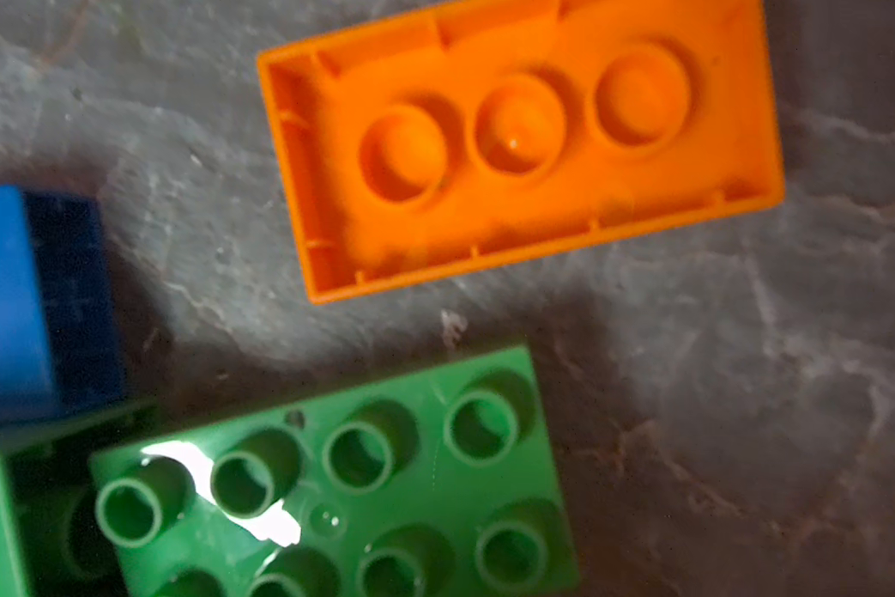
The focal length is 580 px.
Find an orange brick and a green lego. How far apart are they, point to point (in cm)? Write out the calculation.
Orange brick: at (537, 118), depth ≈ 7.8 cm
Green lego: at (342, 512), depth ≈ 7.8 cm
Difference in the image plane ≈ 5.6 cm
Depth difference = 7.8 − 7.8 = 0.0 cm
Straight-line distance = √(difference in the image plane² + depth difference²) = √(5.6² + 0.0²) = 5.6 cm
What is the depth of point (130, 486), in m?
0.080
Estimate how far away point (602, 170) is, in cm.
8.0
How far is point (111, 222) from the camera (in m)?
0.096
